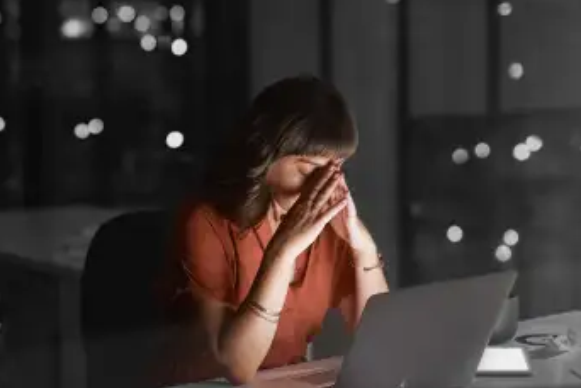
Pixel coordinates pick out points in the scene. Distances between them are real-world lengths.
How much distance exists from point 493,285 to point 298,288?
0.51 meters

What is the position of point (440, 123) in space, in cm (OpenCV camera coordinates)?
(56, -26, 451)

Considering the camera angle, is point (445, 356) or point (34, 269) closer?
point (445, 356)

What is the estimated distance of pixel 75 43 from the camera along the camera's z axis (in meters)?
3.80

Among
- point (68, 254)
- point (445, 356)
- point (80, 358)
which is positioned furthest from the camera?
point (80, 358)

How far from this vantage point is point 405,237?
4516mm

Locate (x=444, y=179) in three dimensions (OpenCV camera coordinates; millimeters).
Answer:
(580, -54, 4557)

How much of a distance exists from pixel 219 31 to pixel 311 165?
7.06ft

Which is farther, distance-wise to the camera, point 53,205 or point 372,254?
point 53,205

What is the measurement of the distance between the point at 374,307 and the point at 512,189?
10.7ft

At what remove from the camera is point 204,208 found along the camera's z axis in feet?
6.64

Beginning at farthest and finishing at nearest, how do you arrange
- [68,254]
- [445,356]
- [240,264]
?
[68,254]
[240,264]
[445,356]

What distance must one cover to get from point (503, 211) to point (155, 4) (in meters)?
1.62

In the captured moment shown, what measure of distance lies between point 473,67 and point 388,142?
431 millimetres

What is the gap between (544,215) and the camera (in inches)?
184

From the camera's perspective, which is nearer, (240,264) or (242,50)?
(240,264)

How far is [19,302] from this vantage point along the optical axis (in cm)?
370

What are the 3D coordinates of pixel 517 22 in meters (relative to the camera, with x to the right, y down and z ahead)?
(0.84, -0.64, 4.50)

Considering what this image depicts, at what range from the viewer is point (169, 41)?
13.1 ft

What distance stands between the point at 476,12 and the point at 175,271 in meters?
2.75

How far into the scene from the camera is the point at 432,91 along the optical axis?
4452mm

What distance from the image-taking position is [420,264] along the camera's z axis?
451 centimetres

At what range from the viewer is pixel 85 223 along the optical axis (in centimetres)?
303
